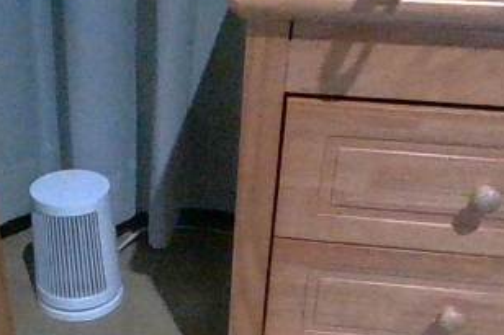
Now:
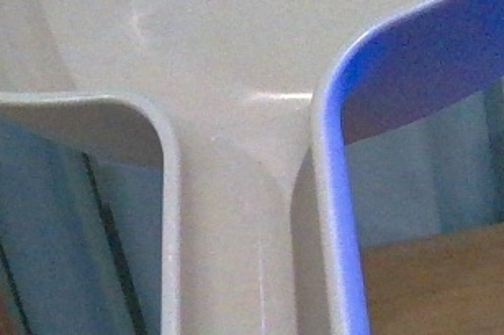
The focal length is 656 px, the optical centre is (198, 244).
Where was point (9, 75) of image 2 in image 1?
out of view
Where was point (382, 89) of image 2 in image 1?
out of view
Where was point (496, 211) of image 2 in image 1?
hidden
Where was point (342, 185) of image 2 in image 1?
out of view
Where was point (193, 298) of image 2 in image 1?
out of view
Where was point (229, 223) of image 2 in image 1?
out of view
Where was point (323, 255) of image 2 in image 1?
out of view
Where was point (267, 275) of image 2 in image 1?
out of view
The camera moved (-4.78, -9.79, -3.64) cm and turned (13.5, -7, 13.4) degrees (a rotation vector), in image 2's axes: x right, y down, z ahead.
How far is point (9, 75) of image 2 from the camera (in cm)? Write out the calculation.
Match in image 1: out of view, so can't triangulate
Estimated depth: about 21.5 cm
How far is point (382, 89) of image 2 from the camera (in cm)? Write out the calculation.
Match in image 1: out of view, so can't triangulate
Estimated depth: about 11.3 cm
